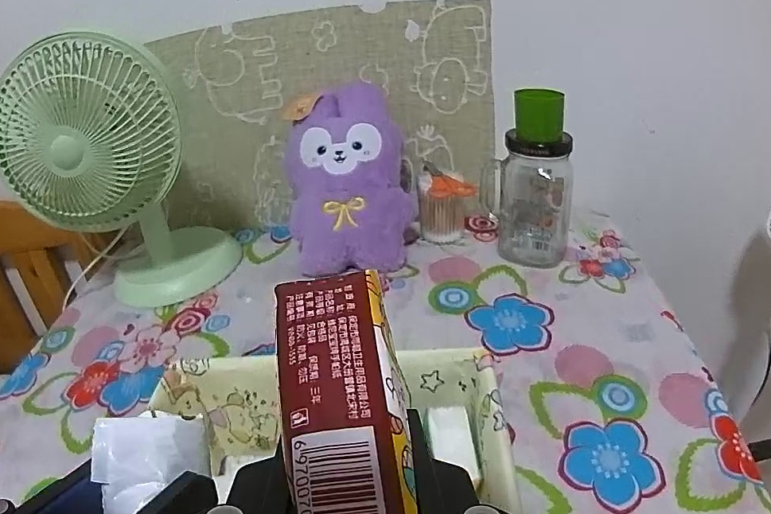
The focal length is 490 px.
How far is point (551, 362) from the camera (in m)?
0.39
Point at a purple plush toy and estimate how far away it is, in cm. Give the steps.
Position in the image: (352, 210)
Edge pixels: (291, 183), (399, 174)
Size in the image = sqrt((399 - 291)**2 + (183 - 174)**2) = 108 px
True size ~ 12.2 cm
Distance = focal length * true size / size in the image = 490 * 12.2 / 108 = 55.4 cm
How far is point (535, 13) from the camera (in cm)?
48.1
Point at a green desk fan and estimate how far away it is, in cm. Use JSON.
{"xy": [82, 116], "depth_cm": 37.4}
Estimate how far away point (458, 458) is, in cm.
23.5
